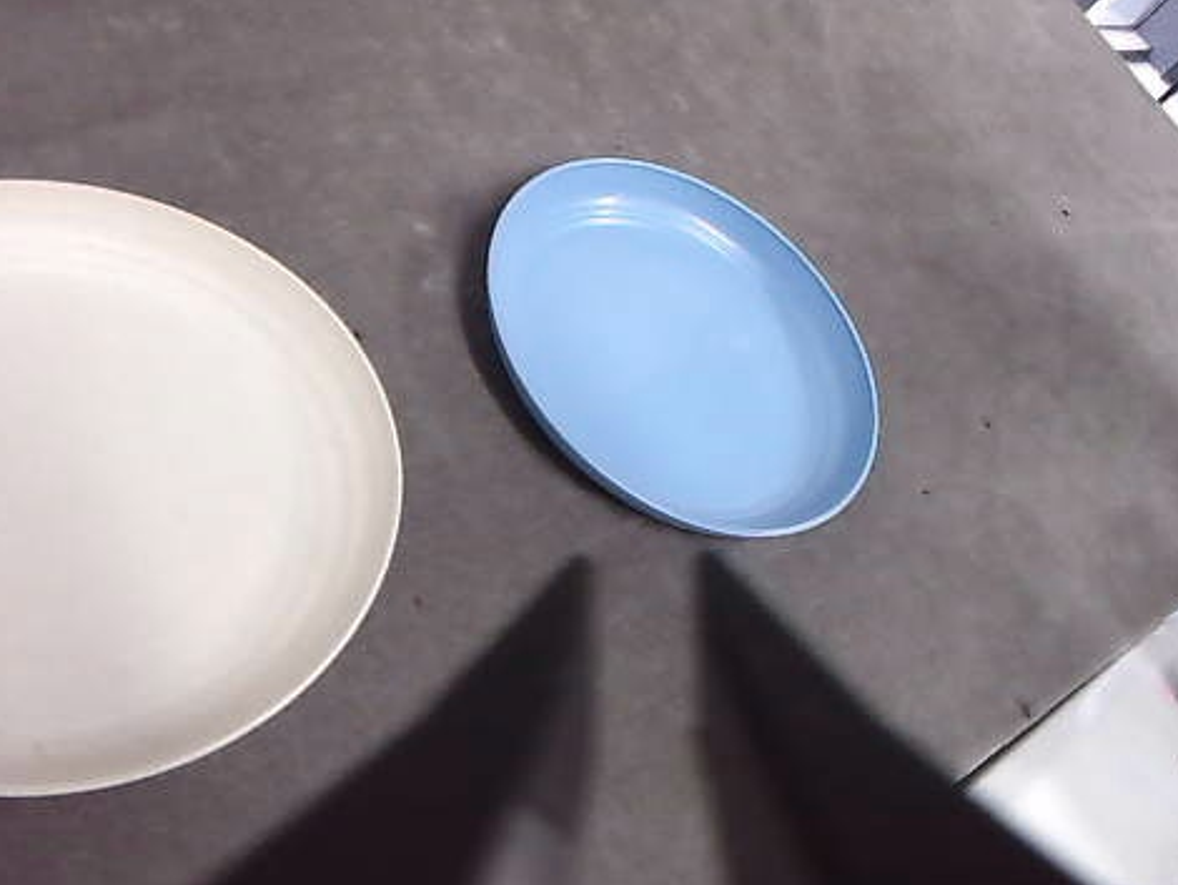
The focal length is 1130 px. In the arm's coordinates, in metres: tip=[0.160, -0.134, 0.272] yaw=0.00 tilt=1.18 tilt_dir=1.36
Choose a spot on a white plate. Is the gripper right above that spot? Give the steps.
White plate: pixel (119, 457)
Where the gripper would land: below the image
Offset right in the image ~ -0.069 m
Offset up in the image ~ 0.160 m
Image right, in the arm's axes = (cos(yaw), sin(yaw)) = (cos(0.00), sin(0.00)) = (1.000, 0.000)
Image up, in the arm's axes = (-sin(yaw), cos(yaw)) = (0.000, 1.000)
Move = offset right * image right + offset up * image up = -0.069 * (1.000, 0.000) + 0.160 * (0.000, 1.000) = (-0.069, 0.160) m
Target = tip + move = (0.160, -0.134) + (-0.069, 0.160) = (0.091, 0.026) m
Length of the move = sqrt((-0.069)**2 + 0.160**2) = 0.174 m
Lined up (within 0.02 m)? 0.174 >= 0.02, so no
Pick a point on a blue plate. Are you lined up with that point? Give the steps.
Blue plate: pixel (682, 349)
Where the gripper would land: below the image
Offset right in the image ~ 0.138 m
Offset up in the image ~ 0.286 m
Image right, in the arm's axes = (cos(yaw), sin(yaw)) = (cos(0.00), sin(0.00)) = (1.000, 0.000)
Image up, in the arm's axes = (-sin(yaw), cos(yaw)) = (0.000, 1.000)
Move = offset right * image right + offset up * image up = 0.138 * (1.000, 0.000) + 0.286 * (0.000, 1.000) = (0.138, 0.286) m
Target = tip + move = (0.160, -0.134) + (0.138, 0.286) = (0.298, 0.152) m
Length of the move = sqrt(0.138**2 + 0.286**2) = 0.318 m
Lined up (within 0.02 m)? 0.318 >= 0.02, so no
